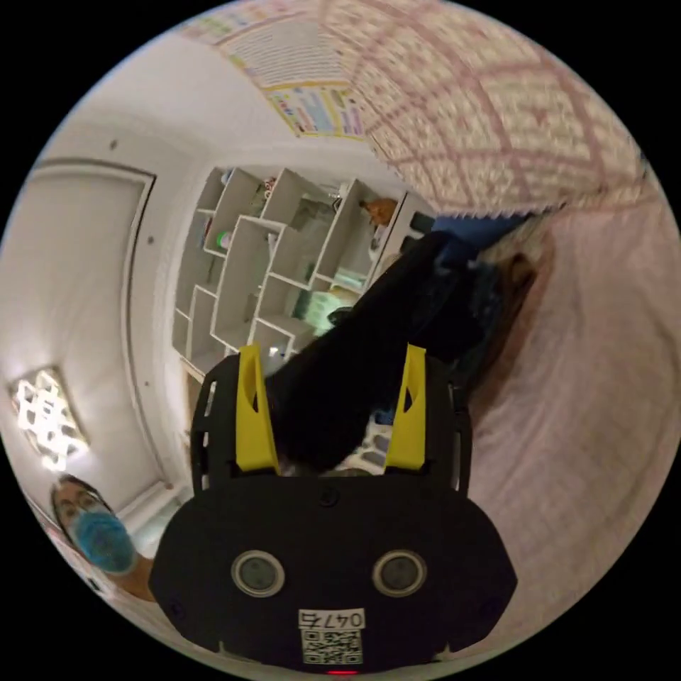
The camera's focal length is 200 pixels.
So how far away from us is the spot at (271, 289) in this picture? A rough figure will do.
~1.8 meters
please estimate depth for the spot at (306, 262)
A rough figure will do.
~2.2 meters
What depth would a depth sensor at the camera report for the spot at (264, 231)? A rough figure will do.
~2.0 meters
is the spot at (199, 367) further away than 1 meter from cam
True or false?
true
